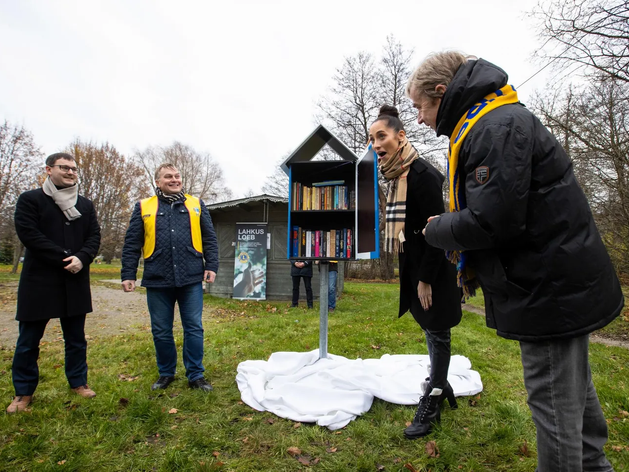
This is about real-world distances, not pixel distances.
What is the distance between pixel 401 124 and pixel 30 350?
3.70 meters

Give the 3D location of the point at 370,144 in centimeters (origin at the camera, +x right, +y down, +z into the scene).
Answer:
(51, -84, 327)

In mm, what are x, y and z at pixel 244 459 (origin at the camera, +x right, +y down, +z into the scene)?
(-455, 1451, 2335)

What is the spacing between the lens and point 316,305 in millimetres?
10235

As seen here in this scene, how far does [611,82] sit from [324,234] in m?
6.88

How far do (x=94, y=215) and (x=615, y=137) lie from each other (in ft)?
28.2

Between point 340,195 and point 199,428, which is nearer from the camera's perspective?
point 199,428

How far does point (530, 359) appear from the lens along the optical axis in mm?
1447

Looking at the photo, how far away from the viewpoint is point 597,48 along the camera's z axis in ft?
23.2

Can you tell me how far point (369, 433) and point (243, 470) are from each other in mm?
908

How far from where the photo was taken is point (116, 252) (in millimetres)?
30921

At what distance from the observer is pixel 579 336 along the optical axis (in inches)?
52.7

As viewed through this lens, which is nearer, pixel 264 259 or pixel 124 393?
pixel 124 393

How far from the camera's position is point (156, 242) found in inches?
142

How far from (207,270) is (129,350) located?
227 cm

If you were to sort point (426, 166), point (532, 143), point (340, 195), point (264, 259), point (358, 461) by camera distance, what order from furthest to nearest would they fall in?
point (264, 259) > point (340, 195) > point (426, 166) > point (358, 461) > point (532, 143)

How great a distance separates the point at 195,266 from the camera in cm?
368

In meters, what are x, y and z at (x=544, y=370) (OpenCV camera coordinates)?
(0.91, 0.53, 1.40)

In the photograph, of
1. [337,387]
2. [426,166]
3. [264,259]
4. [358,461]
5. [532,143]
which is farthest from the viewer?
[264,259]

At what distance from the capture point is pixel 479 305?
10.7 meters

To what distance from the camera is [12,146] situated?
65.4ft

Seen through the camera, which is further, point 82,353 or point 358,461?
point 82,353

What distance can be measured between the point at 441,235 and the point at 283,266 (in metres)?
10.1
